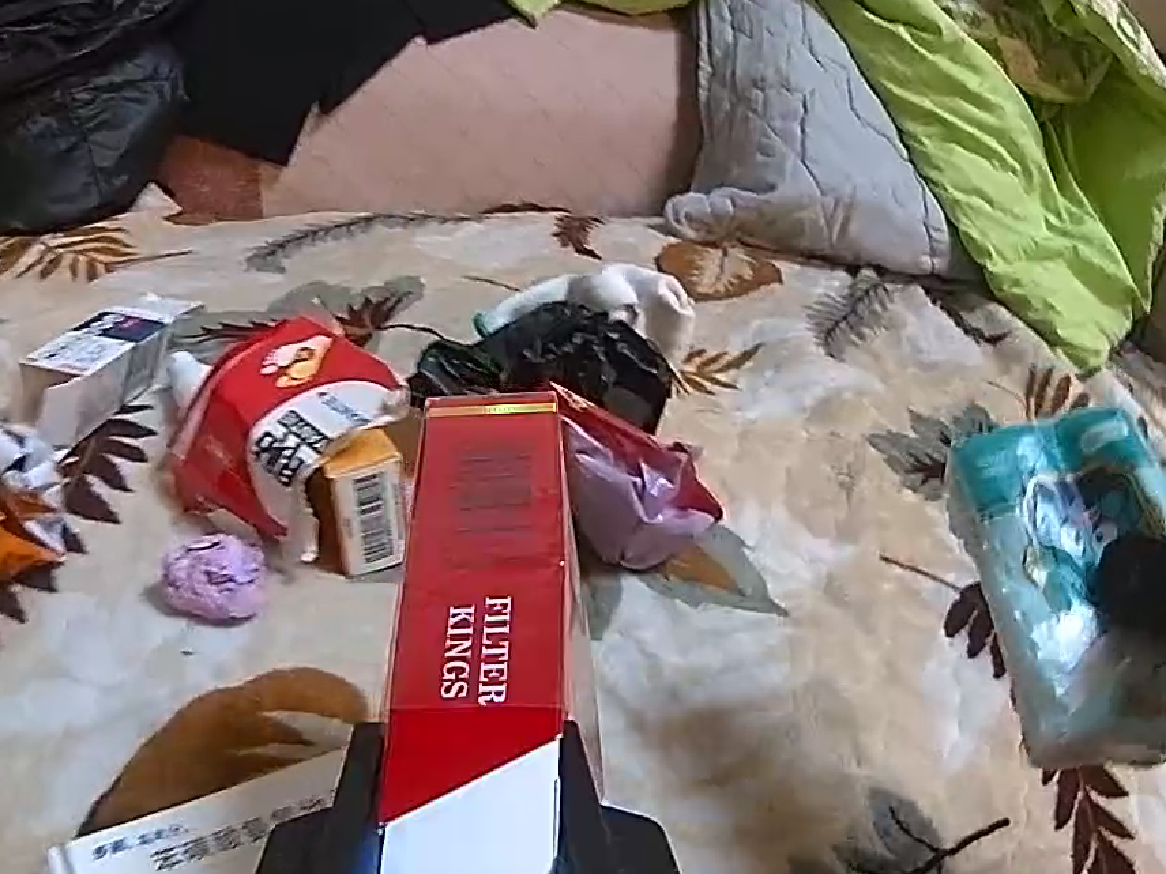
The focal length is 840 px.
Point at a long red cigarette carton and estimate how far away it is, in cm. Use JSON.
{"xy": [484, 577], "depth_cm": 11.7}
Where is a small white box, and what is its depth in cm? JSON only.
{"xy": [94, 369], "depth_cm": 30.0}
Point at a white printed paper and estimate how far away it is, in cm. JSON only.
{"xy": [185, 858], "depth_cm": 16.9}
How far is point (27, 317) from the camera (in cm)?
40.4
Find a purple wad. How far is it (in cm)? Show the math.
Location: (213, 577)
Edges: (213, 534), (213, 624)
Size in the image = 624 − 534 = 90 px
True size ≈ 2.8 cm
Depth = focal length × true size / size in the image = 840 × 2.8 / 90 = 26.1 cm
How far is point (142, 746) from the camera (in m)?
0.21
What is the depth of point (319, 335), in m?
0.28
